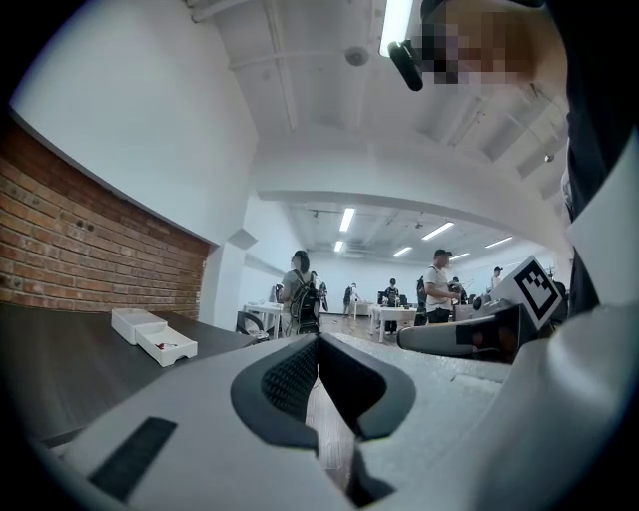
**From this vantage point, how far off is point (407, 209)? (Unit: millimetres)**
1725 millimetres.

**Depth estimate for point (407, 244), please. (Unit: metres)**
5.017 metres.

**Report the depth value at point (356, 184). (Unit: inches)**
63.5 inches.

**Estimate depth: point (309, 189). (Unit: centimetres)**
162.2 centimetres.

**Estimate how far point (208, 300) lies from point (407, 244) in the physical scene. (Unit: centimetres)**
580.3 centimetres.

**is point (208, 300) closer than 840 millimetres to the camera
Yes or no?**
No.

